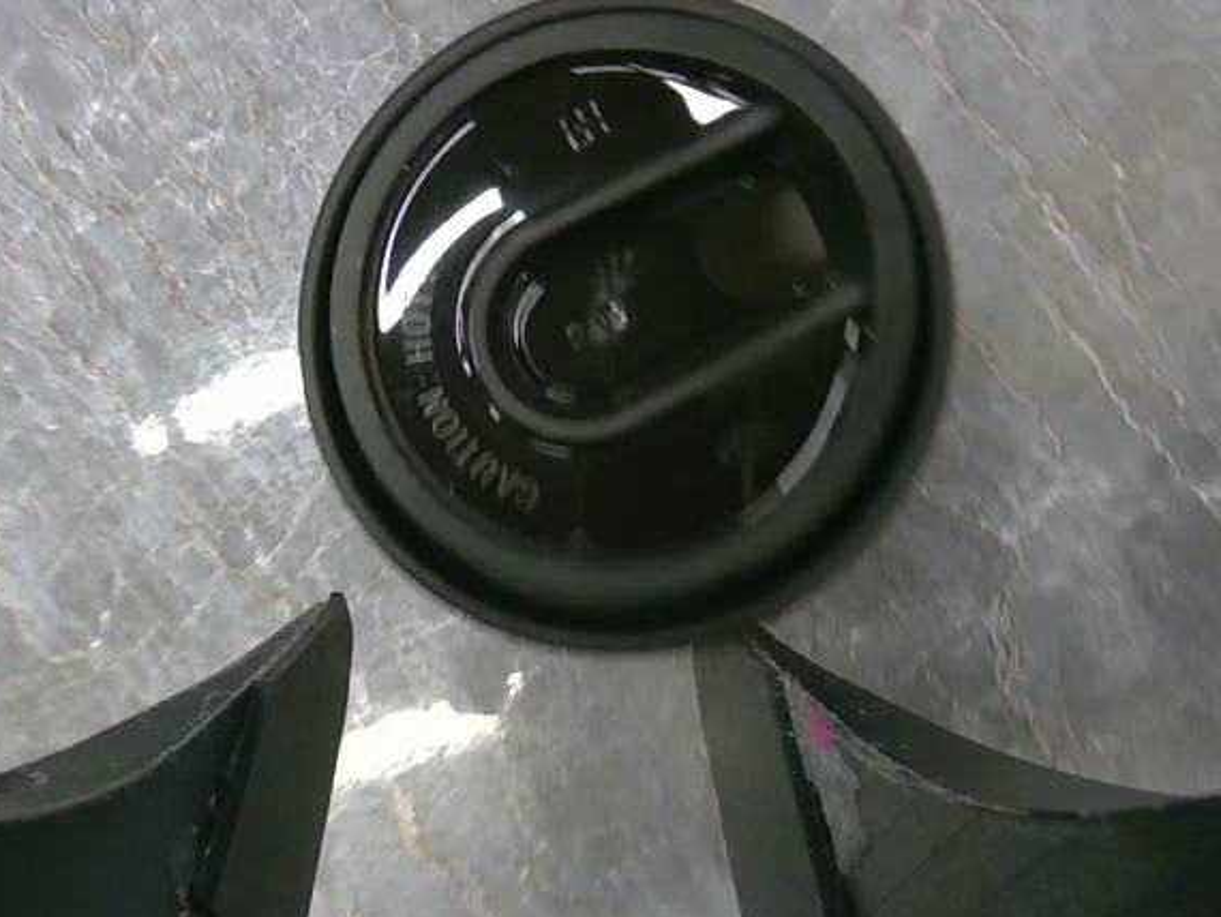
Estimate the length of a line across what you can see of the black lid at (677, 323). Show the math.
Real span ≈ 8.5 cm
Edges: (303, 323), (950, 323)
Apparent span = 950 − 303 = 647 px
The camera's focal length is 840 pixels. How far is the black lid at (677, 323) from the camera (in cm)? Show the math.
Depth = focal length × real span ÷ apparent span = 840 × 8.5 ÷ 647 = 11.0 cm
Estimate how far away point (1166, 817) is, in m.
0.041
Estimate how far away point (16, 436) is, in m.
0.224
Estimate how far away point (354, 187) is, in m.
0.114
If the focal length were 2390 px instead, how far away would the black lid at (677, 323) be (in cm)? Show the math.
Depth = focal length × real span ÷ apparent span = 2390 × 8.5 ÷ 647 = 31.4 cm
